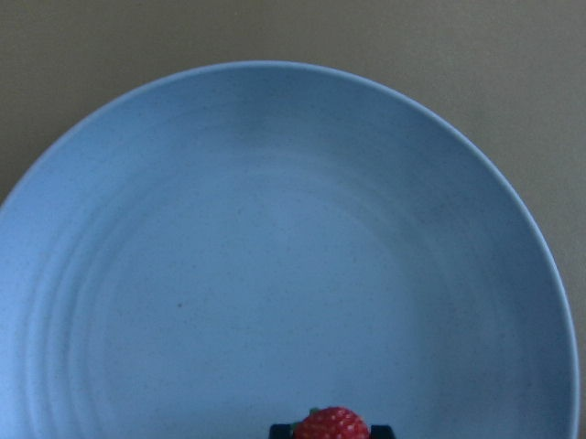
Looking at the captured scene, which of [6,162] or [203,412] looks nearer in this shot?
[203,412]

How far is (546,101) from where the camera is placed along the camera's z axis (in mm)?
191

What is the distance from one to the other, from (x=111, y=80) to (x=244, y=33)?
0.221 feet

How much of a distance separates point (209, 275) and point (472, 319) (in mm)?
112

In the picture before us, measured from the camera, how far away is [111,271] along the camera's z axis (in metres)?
0.185

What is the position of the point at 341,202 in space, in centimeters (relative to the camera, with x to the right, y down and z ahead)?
(2.1, -0.7, 18.6)

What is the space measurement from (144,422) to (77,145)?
4.69 inches

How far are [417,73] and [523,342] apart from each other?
4.90 inches

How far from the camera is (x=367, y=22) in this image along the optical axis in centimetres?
20.2

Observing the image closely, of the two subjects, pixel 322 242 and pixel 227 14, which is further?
pixel 227 14

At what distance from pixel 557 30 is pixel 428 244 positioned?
0.120 meters

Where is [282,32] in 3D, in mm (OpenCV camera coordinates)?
(-6, -89, 202)

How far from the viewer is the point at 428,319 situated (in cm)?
17.7

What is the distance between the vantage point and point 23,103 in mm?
202

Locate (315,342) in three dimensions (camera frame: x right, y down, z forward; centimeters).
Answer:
(0.9, 5.2, 17.7)

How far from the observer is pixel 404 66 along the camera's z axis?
197 millimetres

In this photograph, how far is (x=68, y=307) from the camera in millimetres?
182

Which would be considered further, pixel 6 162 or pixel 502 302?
pixel 6 162

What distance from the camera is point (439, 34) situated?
0.199m

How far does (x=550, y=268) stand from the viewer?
0.169m

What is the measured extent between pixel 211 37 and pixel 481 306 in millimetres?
172
